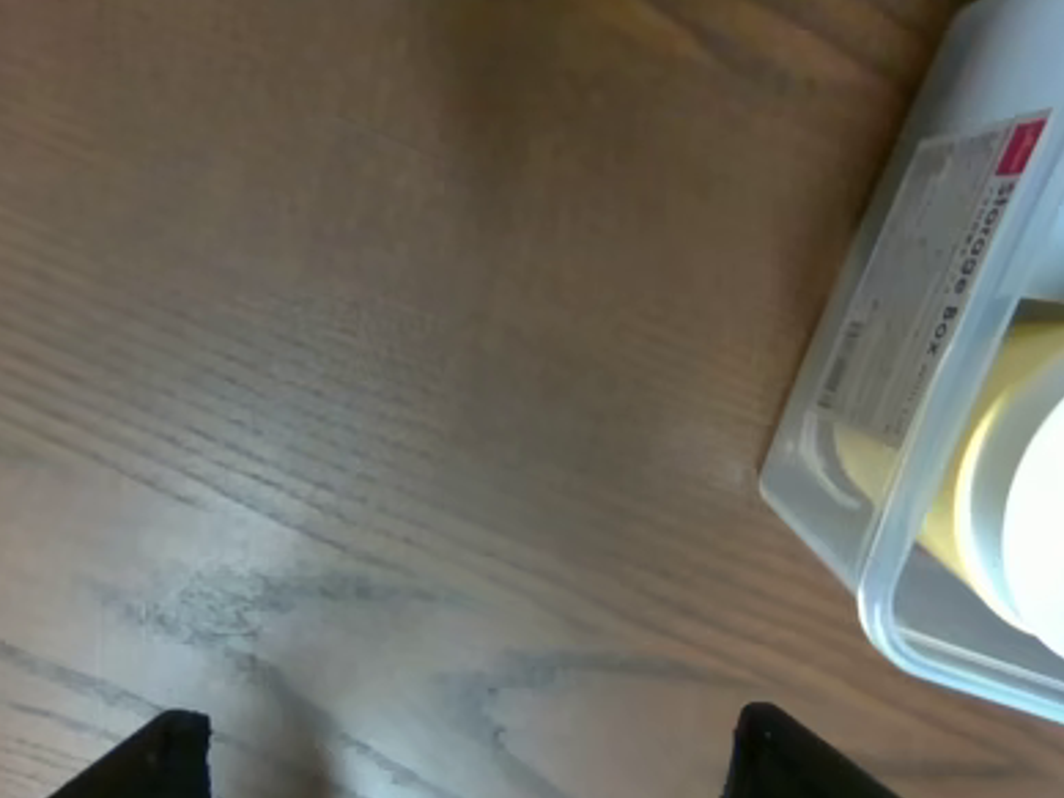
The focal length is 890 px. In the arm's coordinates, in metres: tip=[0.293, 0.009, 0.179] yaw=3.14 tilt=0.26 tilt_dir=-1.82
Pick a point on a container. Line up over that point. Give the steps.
Container: pixel (1002, 220)
Spot straight below the gripper: (408, 422)
Gap right in the image ≈ 0.127 m
Gap up in the image ≈ 0.061 m
Image right, in the arm's axes = (cos(yaw), sin(yaw)) = (cos(3.14), sin(3.14)) = (-1.000, 0.002)
Image up, in the arm's axes = (-sin(yaw), cos(yaw)) = (-0.002, -1.000)
Move = gap right × image right + gap up × image up = 0.127 × (-1.000, 0.002) + 0.061 × (-0.002, -1.000) = (-0.127, -0.061) m
Goal = tip + move = (0.293, 0.009) + (-0.127, -0.061) = (0.166, -0.052) m
Length of the move = √((-0.127)² + (-0.061)²) = 0.141 m
Lined up to begin with (within 0.02 m)? 0.141 ≥ 0.02, so no
